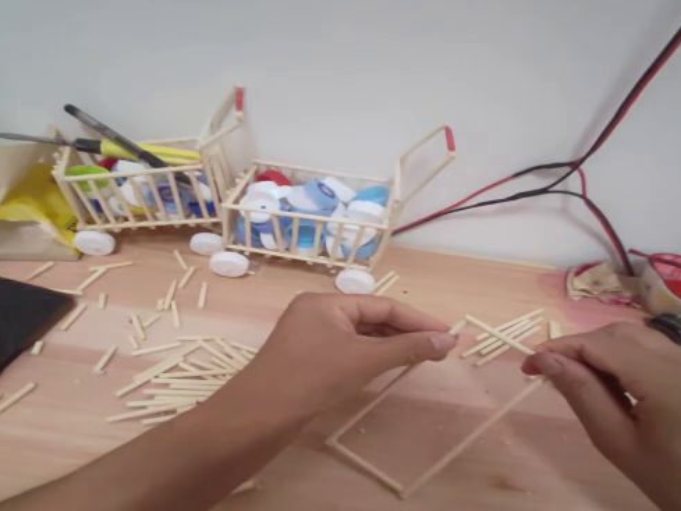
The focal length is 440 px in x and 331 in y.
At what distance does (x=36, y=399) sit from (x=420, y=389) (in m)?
0.25

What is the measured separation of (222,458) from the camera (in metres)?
0.16

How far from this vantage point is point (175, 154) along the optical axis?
352 millimetres

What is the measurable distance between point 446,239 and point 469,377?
0.19m

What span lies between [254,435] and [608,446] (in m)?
0.16

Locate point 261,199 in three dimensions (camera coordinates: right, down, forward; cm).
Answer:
(-6.4, -5.6, 35.7)

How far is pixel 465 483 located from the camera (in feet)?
0.81

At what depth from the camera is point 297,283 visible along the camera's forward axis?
38.3cm

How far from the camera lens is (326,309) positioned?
0.729ft

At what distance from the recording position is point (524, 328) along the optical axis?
1.218 ft

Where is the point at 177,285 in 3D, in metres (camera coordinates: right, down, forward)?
(-0.137, 0.034, 0.359)

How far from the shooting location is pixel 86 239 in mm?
364

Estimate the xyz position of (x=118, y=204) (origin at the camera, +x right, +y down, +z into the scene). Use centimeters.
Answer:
(-18.0, -5.3, 35.3)

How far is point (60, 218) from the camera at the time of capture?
380mm

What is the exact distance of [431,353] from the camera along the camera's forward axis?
0.23m
